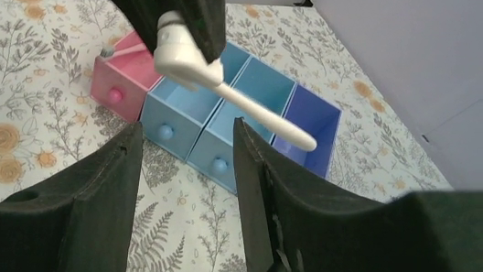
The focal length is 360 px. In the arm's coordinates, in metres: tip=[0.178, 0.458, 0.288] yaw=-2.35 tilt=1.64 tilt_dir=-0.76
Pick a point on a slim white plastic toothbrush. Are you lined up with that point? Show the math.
Slim white plastic toothbrush: pixel (178, 60)
Where the gripper would land if lowered vertically: (187, 129)
Gap right in the picture ≈ -0.013 m
Gap up in the picture ≈ 0.001 m
Picture right, in the arm's axes = (cos(yaw), sin(yaw)) = (cos(-2.35), sin(-2.35)) = (-0.703, -0.711)
Picture up, in the arm's axes = (-sin(yaw), cos(yaw)) = (0.711, -0.703)
Move = gap right * picture right + gap up * picture up = -0.013 * (-0.703, -0.711) + 0.001 * (0.711, -0.703) = (0.010, 0.009) m
Target = tip + move = (0.178, 0.458) + (0.010, 0.009) = (0.188, 0.467) m
Distance to move = sqrt(0.010^2 + 0.009^2) = 0.013 m
Lined up (within 0.02 m)? 0.013 < 0.02, so yes
